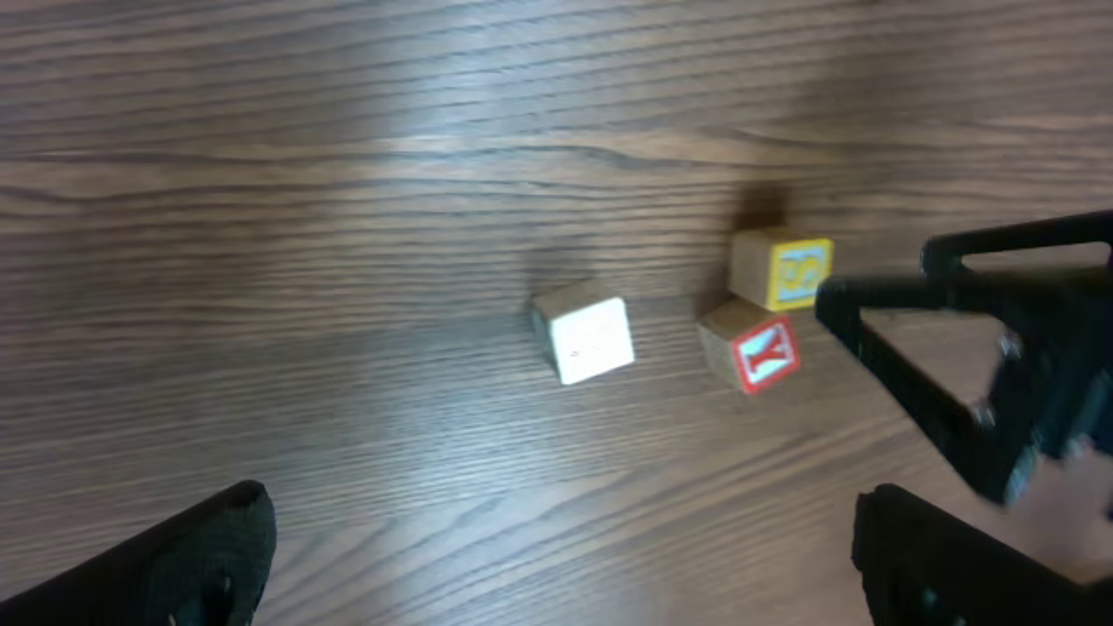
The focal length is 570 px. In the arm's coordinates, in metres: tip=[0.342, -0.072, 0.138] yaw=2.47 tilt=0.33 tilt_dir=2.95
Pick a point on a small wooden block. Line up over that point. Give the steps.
Small wooden block: at (748, 339)
Going straight down, the gripper lands at: (451, 290)
Error right in the image ≈ 0.123 m
Error up in the image ≈ -0.023 m
Image right, in the arm's axes = (cos(yaw), sin(yaw)) = (cos(2.47), sin(2.47)) = (-0.783, 0.622)
Image up, in the arm's axes = (-sin(yaw), cos(yaw)) = (-0.622, -0.783)
Move = error right · image right + error up · image up = 0.123 · (-0.783, 0.622) + (-0.023) · (-0.622, -0.783) = (-0.082, 0.095) m
Target = tip + move = (0.342, -0.072) + (-0.082, 0.095) = (0.260, 0.023) m
Length of the move = √((-0.082)² + 0.095²) = 0.125 m
Lined up already (within 0.02 m)? 0.125 ≥ 0.02, so no
